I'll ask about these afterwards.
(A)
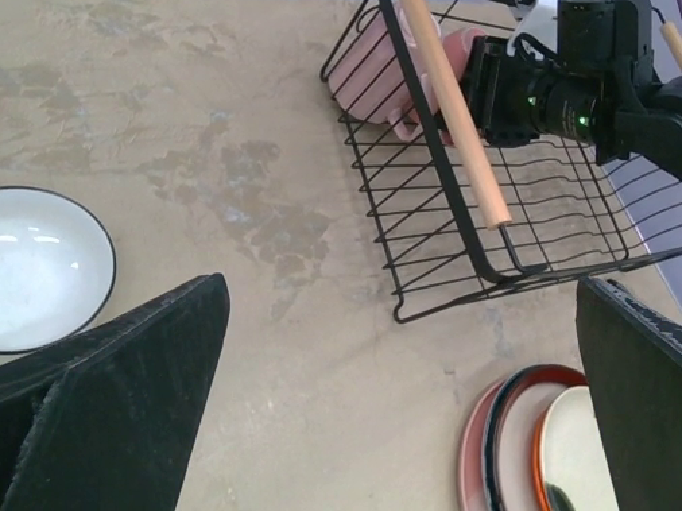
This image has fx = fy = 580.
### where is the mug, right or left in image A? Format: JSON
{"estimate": "left"}

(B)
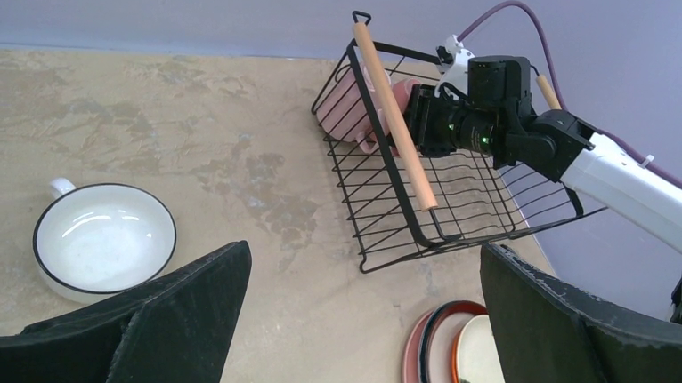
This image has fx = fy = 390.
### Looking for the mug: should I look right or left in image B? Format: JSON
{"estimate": "left"}

